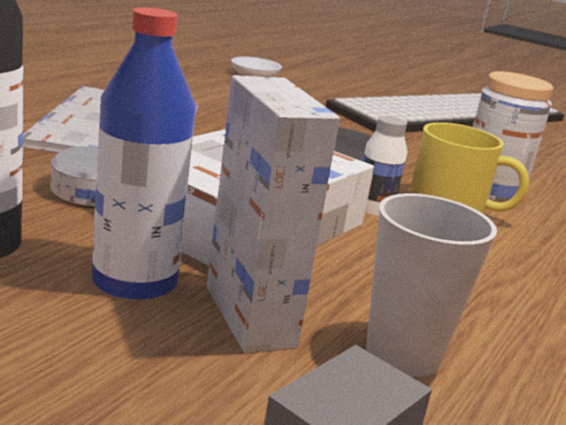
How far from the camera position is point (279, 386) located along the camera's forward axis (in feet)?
1.611

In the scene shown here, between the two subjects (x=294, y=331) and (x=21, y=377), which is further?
(x=294, y=331)

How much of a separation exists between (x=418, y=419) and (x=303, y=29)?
1495mm

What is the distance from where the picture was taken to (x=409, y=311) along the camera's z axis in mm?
498

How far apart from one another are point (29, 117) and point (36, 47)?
381 millimetres

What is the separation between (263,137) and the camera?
1.556 feet

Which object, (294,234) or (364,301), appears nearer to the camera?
(294,234)

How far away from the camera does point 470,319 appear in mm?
611

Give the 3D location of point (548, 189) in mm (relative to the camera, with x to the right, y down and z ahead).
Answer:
(342, -30, 952)

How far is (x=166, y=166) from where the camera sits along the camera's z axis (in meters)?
0.527

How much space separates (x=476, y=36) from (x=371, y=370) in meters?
1.864

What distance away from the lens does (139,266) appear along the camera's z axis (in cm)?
55.3

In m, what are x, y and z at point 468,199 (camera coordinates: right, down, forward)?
(0.195, -0.013, 0.778)

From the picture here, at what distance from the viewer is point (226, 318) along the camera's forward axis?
55.1cm

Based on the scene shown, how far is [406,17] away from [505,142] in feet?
5.031

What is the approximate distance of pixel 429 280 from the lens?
0.483 meters

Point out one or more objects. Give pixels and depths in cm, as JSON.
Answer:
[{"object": "box", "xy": [269, 209], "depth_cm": 47.6}, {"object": "mug", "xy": [463, 166], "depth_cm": 76.2}]

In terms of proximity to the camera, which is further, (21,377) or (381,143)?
(381,143)
